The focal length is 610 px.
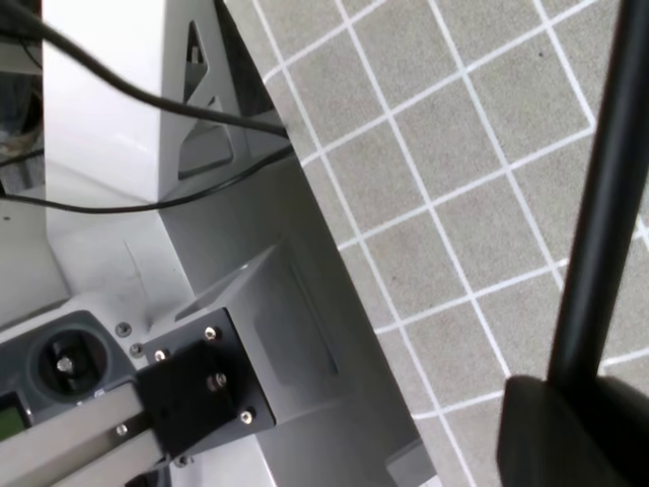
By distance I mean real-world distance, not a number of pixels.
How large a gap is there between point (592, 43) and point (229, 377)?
24.9 cm

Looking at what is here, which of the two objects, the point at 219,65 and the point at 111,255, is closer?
the point at 219,65

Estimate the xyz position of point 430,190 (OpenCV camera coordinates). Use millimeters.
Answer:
(57, -35, 303)

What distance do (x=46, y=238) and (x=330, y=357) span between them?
276 mm

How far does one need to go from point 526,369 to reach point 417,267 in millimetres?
72

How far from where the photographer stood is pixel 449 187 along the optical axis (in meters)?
0.30

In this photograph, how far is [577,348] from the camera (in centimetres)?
9.4

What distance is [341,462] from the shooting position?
0.55m

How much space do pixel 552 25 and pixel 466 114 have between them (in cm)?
5.0

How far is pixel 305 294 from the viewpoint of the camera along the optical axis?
0.59 meters

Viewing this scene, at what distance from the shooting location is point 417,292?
1.034 ft

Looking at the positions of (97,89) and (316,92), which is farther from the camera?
(97,89)

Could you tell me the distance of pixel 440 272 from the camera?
308 mm

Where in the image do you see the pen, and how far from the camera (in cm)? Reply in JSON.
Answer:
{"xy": [608, 193], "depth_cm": 8.5}

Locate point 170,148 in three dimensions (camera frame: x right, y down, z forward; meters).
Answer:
(-0.107, -0.085, 0.464)

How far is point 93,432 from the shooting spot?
28.4cm

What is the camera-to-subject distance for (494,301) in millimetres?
300

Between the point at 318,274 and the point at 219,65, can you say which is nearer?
the point at 219,65
